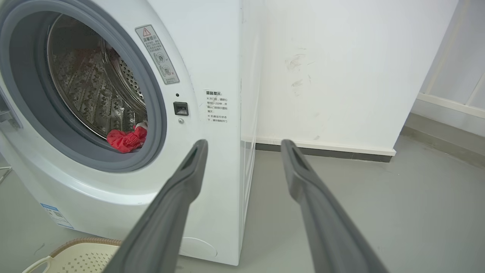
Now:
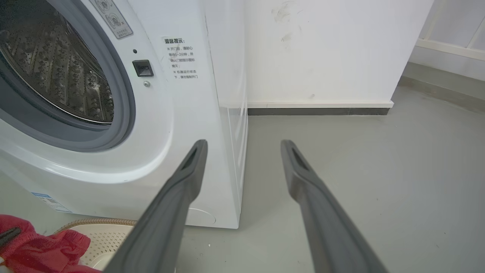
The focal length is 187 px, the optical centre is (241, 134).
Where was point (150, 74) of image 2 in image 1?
[186, 114]
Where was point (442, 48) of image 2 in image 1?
[442, 103]
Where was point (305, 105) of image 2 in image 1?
[310, 145]
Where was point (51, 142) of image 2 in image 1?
[77, 159]
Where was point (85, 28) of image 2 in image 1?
[140, 72]
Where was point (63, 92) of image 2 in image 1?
[90, 112]
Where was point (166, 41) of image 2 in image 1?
[207, 92]
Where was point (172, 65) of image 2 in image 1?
[208, 110]
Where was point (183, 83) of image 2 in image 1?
[214, 124]
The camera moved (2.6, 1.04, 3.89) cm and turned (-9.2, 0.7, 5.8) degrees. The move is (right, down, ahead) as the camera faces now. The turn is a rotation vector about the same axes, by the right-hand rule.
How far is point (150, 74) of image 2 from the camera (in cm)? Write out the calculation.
Match in image 1: (186, 114)
Lens distortion: small
Corrected for the turn = (186, 114) rotated by (9.2, -0.7, -5.8) degrees = (179, 89)
Disparity in x = 179 - 150 = 29 px
Pixels from centre = 179 - 241 = -62 px
Depth = (focal length · move right - pixels from centre · move ahead) / disparity = (187 · 2.6 - (-62) · 3.89) / 29 = (486.2 - (-241.18)) / 29 = 727.38 / 29 = 25.1 cm
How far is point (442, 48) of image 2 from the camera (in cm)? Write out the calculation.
Match in image 1: (442, 103)
Lens distortion: too large to triangulate
Depth ≈ 103.5 cm
